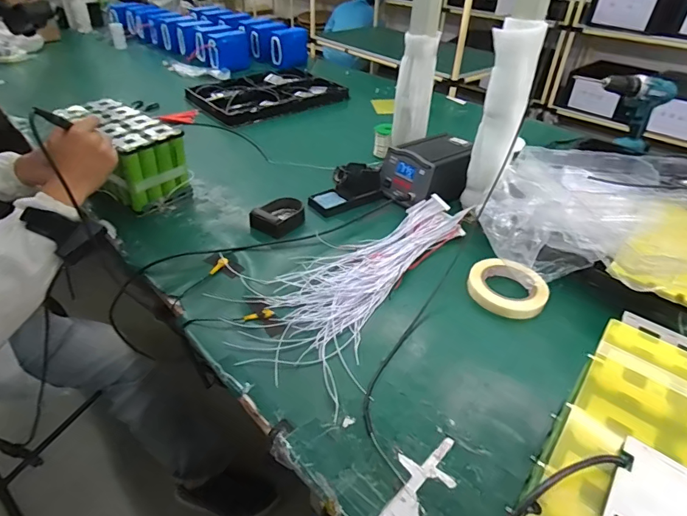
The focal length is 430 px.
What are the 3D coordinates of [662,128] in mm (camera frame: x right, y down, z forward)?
(1671, -683, 2246)

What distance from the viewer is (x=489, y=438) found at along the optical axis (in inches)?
19.72

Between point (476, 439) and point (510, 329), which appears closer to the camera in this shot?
point (476, 439)

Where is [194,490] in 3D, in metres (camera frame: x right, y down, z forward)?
(-0.350, 0.540, 1.019)

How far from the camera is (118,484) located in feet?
3.731

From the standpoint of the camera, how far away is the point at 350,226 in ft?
2.658

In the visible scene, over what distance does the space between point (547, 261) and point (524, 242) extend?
44 millimetres

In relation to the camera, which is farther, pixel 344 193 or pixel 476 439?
pixel 344 193

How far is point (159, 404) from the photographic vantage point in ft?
2.733

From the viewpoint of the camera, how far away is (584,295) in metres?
0.695

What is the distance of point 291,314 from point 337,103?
0.992m

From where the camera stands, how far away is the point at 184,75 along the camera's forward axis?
5.217 feet

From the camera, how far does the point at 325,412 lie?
507mm

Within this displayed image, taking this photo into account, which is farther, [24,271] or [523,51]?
[523,51]

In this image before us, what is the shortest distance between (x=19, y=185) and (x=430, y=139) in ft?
2.596

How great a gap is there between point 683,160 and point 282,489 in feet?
3.701

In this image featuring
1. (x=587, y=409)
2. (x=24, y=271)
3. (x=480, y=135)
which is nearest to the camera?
(x=587, y=409)

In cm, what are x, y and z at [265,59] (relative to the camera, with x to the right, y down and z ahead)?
(-33.2, -83.9, 174.7)

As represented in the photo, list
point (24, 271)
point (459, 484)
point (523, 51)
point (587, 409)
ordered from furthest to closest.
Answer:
1. point (523, 51)
2. point (24, 271)
3. point (459, 484)
4. point (587, 409)

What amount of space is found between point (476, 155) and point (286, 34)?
46.89 inches

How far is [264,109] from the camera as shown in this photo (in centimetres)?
129.6

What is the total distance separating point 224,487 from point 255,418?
67.0 cm

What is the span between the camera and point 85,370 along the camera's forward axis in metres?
0.796
